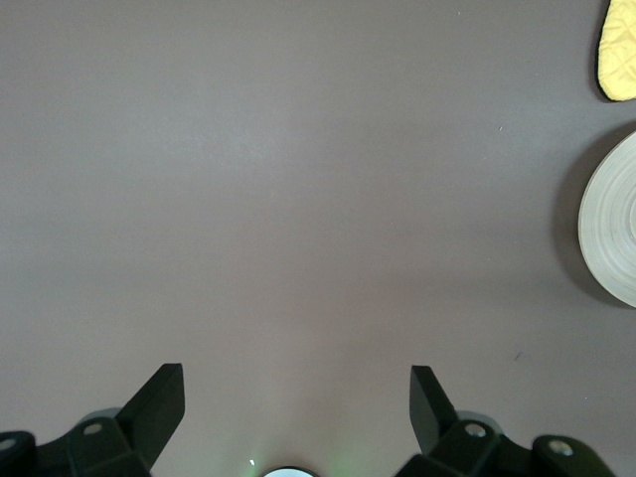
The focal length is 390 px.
From where the picture was taken, pixel [288, 70] is about 60 cm away.
Of pixel [70, 438] and pixel [109, 360], the more distant from the viewpoint is pixel [109, 360].
The estimated depth of pixel [262, 95] from the camera is 61 cm.
Relative to the camera, pixel [308, 147] sits at a depth of 61 cm.
